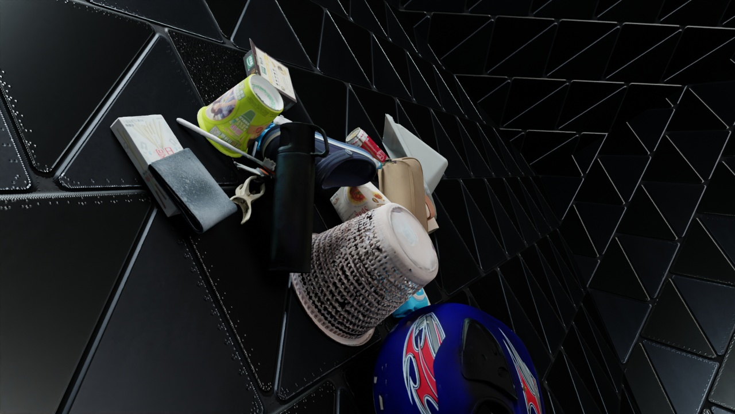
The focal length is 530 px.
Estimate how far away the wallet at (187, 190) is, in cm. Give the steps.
Opposite edges: (168, 155), (219, 222)
Actual size ~ 12.3 cm
Size in the image = sqrt((219 - 168)**2 + (222 - 155)**2) = 84 px
Depth = focal length * actual size / size in the image = 530 * 12.3 / 84 = 77.6 cm
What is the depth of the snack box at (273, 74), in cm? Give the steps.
Opposite edges: (246, 54), (296, 100)
Actual size ~ 15.2 cm
Size in the image = sqrt((296 - 246)**2 + (100 - 54)**2) = 68 px
Depth = focal length * actual size / size in the image = 530 * 15.2 / 68 = 118.5 cm
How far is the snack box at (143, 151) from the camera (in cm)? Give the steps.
Opposite edges: (119, 117), (180, 212)
Actual size ~ 16.7 cm
Size in the image = sqrt((180 - 119)**2 + (212 - 117)**2) = 113 px
Depth = focal length * actual size / size in the image = 530 * 16.7 / 113 = 78.3 cm
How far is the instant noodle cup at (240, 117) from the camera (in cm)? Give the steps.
Opposite edges: (268, 81), (218, 137)
Actual size ~ 13.3 cm
Size in the image = sqrt((268 - 218)**2 + (137 - 81)**2) = 75 px
Depth = focal length * actual size / size in the image = 530 * 13.3 / 75 = 94.0 cm
